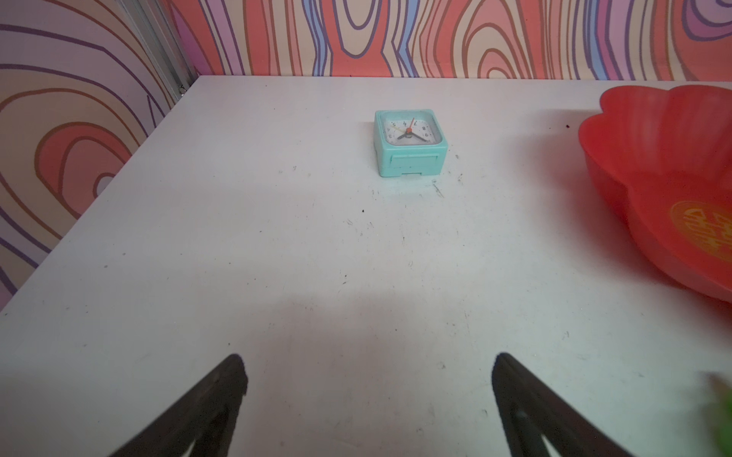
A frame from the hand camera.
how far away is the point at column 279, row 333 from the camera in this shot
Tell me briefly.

Estimated at 6.4 inches.

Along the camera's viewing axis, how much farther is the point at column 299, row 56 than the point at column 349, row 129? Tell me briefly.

Around 3.6 inches, I think.

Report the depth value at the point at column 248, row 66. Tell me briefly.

Maybe 15.4 inches.

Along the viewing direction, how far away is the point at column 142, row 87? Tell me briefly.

Roughly 12.7 inches from the viewpoint.

